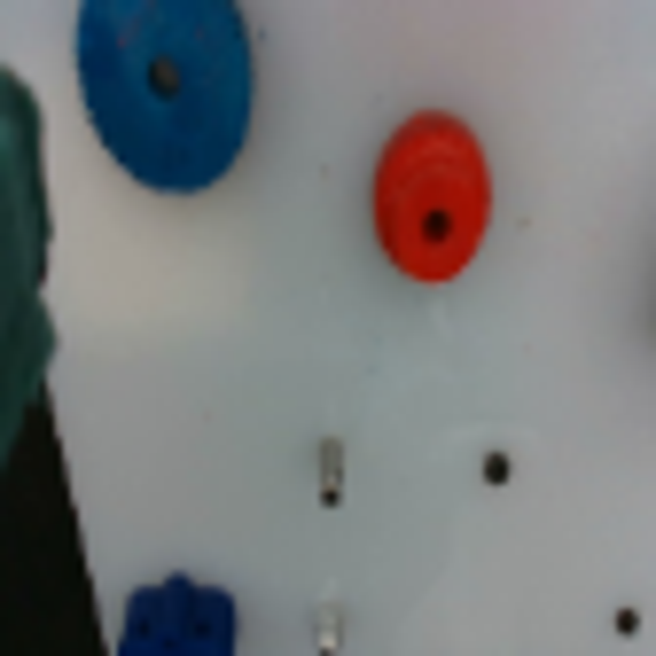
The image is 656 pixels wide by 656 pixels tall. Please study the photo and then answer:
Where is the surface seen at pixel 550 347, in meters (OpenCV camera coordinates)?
(0.116, 0.009, 0.297)

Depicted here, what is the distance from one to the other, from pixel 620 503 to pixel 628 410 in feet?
0.211

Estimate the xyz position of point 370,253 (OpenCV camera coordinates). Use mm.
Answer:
(20, -38, 288)

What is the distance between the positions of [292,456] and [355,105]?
0.195m

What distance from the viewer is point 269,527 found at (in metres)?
0.352

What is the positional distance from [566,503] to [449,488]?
7.4 cm

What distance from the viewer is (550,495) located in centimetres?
32.7

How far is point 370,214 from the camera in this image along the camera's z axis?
0.281 m

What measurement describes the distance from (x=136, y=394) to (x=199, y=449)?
0.160 feet

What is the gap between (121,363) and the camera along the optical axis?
1.070 ft

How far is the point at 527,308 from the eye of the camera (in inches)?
11.44

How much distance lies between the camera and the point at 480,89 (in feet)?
0.838

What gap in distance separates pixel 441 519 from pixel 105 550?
0.231 metres

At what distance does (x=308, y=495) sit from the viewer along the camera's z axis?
341 millimetres

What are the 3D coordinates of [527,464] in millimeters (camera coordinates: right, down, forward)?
(113, 77, 321)

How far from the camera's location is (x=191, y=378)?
322 millimetres

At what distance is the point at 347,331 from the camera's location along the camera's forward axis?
0.996 ft

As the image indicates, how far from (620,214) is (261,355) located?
200 mm

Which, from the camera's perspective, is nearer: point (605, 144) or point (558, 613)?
point (605, 144)
